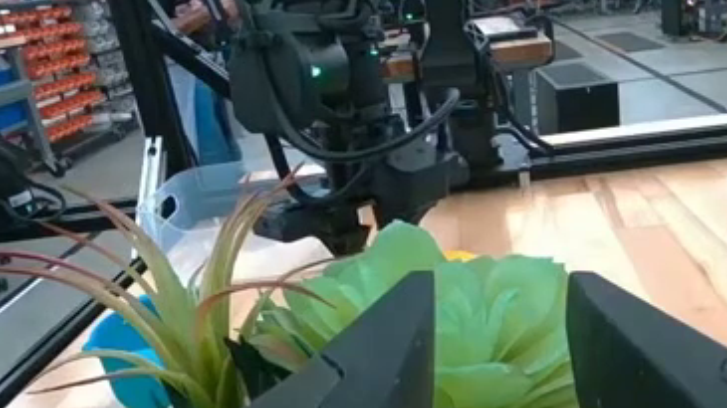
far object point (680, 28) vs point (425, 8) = point (680, 28)
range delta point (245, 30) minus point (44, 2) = -3954 mm
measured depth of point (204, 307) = 192 mm
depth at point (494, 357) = 172 mm
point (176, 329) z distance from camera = 190 mm
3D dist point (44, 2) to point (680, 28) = 4800 mm
